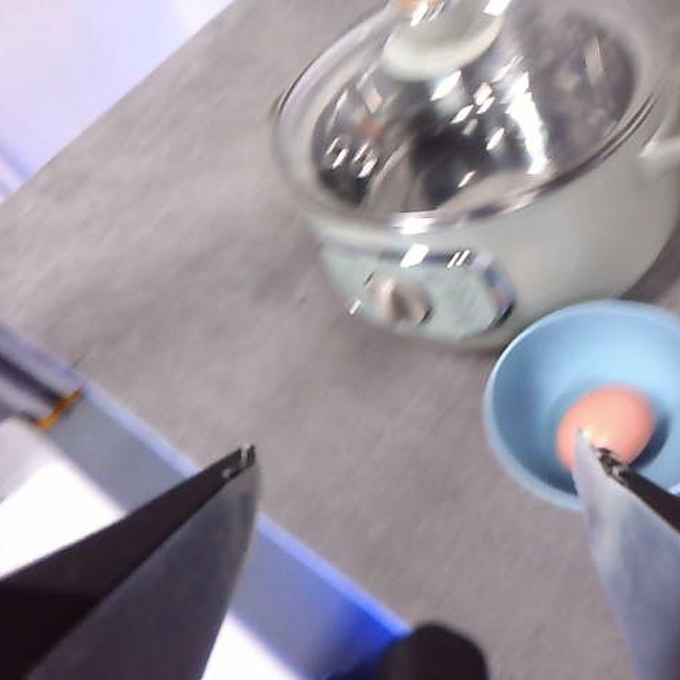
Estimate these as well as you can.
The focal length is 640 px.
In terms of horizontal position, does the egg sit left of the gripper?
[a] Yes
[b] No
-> b
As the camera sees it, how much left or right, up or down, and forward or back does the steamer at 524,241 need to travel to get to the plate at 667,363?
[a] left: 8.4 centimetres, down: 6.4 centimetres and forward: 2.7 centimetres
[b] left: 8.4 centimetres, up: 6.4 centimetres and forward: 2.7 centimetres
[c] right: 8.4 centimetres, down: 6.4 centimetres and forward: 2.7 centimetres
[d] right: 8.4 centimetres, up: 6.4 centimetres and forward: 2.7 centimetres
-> c
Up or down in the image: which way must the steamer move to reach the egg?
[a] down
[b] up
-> a
